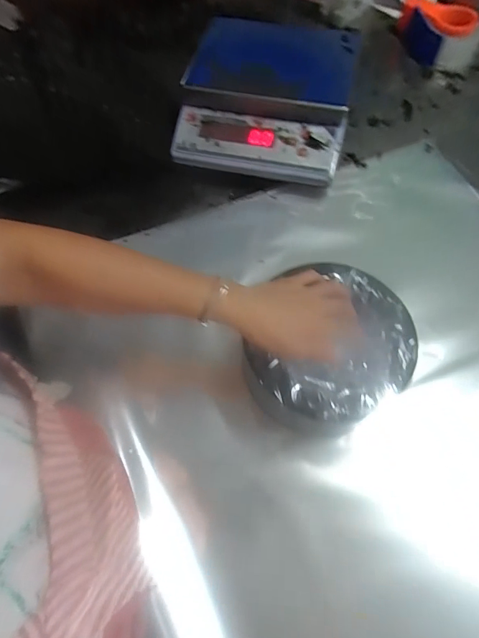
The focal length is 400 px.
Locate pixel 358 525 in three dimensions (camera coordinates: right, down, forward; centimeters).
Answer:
(14.1, 24.6, 47.5)

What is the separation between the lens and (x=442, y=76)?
80.5 centimetres

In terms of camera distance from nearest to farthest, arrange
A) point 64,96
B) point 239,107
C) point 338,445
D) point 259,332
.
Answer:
point 259,332 → point 338,445 → point 64,96 → point 239,107

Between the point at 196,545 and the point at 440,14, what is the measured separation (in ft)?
3.471

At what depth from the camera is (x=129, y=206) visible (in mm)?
696

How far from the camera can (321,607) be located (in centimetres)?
46.0

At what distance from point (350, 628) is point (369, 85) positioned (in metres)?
0.917

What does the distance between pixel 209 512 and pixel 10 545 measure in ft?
1.087

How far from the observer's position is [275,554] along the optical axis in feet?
1.598

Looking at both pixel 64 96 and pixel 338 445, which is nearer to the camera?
pixel 338 445

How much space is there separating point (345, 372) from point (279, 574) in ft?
0.848

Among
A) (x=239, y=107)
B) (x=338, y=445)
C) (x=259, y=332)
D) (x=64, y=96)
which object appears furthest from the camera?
(x=239, y=107)

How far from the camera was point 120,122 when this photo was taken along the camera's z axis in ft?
1.998

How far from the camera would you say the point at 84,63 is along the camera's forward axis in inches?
24.20

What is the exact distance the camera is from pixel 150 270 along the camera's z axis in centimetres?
40.7

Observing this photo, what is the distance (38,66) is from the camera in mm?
551

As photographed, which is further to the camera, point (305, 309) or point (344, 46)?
point (344, 46)

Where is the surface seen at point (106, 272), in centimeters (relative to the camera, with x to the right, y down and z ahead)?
(-13.3, -4.6, 39.8)

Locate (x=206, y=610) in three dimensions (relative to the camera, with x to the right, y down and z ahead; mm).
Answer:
(-40, 348, 477)

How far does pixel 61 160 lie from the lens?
639 mm

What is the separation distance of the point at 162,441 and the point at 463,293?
0.481 metres

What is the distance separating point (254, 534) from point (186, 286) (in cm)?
32.3

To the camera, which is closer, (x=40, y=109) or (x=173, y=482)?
(x=173, y=482)
